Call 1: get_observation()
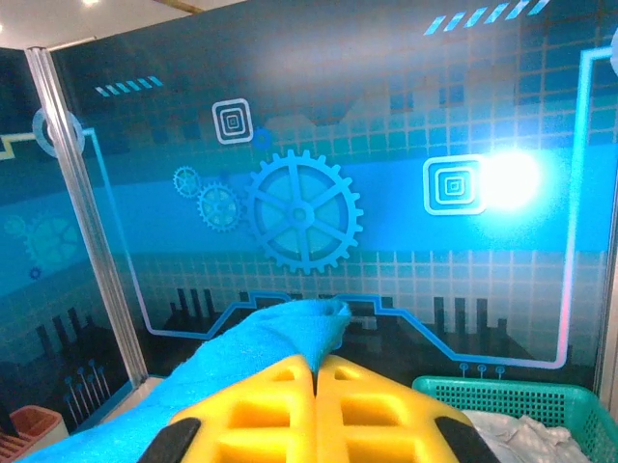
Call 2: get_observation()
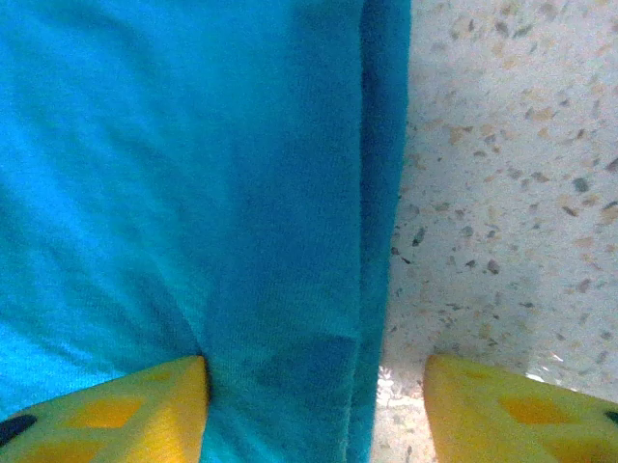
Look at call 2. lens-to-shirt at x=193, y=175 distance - 9 centimetres.
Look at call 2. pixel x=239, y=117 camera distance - 9 centimetres.
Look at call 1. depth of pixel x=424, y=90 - 69 centimetres.
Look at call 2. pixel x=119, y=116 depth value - 10 centimetres.
